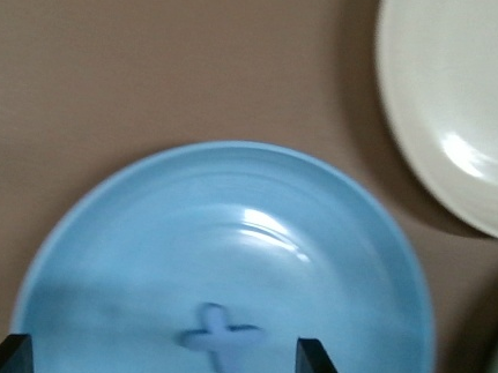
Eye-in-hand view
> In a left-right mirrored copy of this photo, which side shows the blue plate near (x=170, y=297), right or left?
right
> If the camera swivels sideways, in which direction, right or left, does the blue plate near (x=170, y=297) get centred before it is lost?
left
